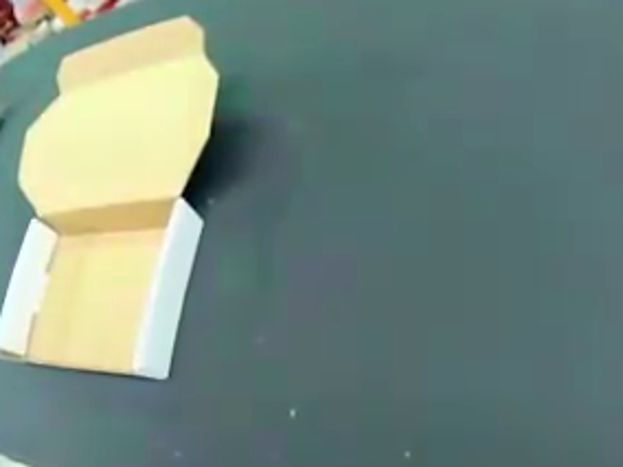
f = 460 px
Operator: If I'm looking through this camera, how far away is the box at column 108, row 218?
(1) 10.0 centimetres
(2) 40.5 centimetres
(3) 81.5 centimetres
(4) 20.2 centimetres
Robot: 2
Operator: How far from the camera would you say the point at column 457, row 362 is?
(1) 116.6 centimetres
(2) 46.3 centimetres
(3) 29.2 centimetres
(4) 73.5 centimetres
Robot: 3
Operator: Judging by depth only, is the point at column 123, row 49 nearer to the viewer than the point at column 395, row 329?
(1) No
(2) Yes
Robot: 1
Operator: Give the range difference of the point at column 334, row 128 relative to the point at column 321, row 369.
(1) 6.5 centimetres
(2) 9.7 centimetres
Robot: 2
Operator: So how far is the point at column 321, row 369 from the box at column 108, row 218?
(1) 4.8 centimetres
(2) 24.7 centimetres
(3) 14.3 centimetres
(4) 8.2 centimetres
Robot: 2
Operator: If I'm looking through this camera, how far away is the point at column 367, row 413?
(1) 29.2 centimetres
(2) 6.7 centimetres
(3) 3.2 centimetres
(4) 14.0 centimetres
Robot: 1
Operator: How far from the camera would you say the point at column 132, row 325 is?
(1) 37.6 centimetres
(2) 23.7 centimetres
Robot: 1
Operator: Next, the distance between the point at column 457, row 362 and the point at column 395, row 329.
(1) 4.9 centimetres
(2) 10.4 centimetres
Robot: 1
